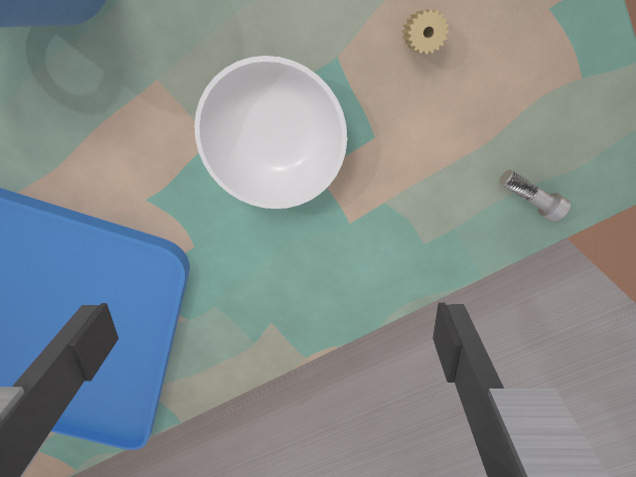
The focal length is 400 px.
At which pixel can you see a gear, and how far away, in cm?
(430, 32), 23.2 cm

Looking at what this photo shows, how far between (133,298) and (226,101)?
7.74 inches

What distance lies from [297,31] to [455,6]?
0.313ft

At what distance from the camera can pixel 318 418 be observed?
0.768 meters

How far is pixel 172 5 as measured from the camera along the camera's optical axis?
0.244 metres

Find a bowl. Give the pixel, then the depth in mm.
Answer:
(270,132), 275 mm

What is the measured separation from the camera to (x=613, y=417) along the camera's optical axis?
48.3 cm

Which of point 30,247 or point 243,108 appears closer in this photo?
point 243,108

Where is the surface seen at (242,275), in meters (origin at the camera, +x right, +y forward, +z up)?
(-0.063, 0.338, -0.031)

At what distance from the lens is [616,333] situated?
55.7 cm

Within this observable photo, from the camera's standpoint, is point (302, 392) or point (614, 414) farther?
point (302, 392)

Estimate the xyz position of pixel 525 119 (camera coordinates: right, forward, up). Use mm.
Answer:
(139, 269, 80)

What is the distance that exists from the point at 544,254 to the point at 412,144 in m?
0.593

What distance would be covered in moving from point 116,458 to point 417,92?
1.255 m

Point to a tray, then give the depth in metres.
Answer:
(90, 270), 0.338 metres

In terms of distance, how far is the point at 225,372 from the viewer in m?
0.394

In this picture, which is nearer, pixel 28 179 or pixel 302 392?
pixel 28 179

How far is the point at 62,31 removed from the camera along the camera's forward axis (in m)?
0.253

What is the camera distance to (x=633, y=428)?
1.519 feet

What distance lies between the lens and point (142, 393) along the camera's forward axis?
409 millimetres

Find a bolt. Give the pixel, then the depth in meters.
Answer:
[537, 196], 0.278 meters
